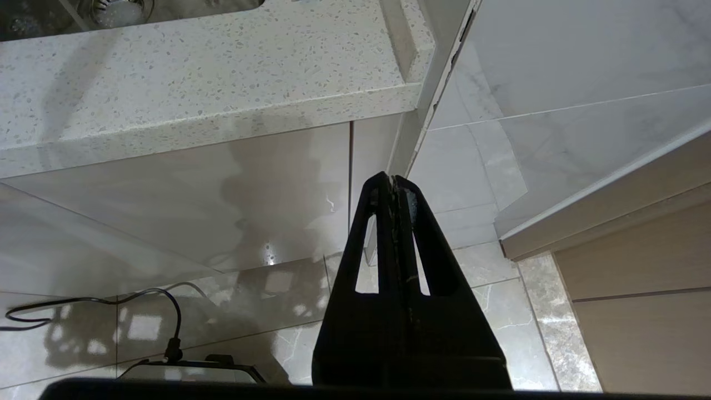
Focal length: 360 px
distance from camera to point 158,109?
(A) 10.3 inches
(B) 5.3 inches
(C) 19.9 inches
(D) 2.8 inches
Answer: (A) 10.3 inches
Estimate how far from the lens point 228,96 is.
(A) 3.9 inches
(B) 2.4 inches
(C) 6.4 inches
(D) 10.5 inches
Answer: (D) 10.5 inches
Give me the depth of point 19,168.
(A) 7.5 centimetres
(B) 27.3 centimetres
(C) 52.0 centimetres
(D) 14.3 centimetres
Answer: (B) 27.3 centimetres
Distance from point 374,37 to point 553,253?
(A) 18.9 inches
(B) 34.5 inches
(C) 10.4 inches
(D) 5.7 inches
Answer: (B) 34.5 inches
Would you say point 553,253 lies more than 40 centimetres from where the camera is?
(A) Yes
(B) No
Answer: (A) Yes
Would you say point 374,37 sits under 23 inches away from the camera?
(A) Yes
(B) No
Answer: (A) Yes
